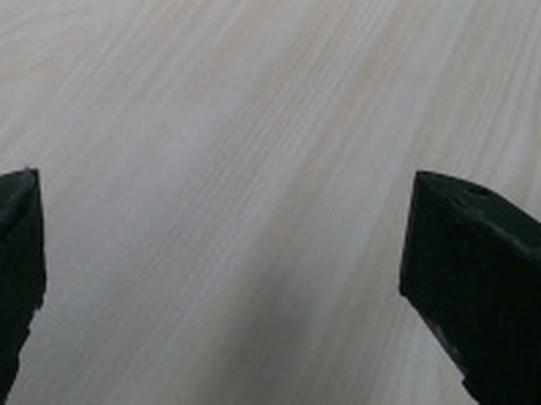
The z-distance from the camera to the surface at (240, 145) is 7.8 inches.
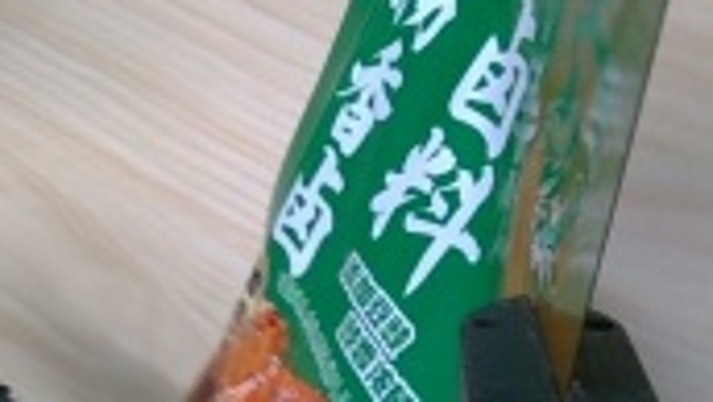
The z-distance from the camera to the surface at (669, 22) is 11.4 inches.
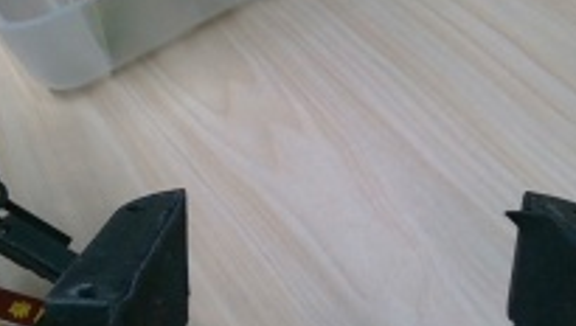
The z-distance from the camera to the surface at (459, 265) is 8.9 inches.
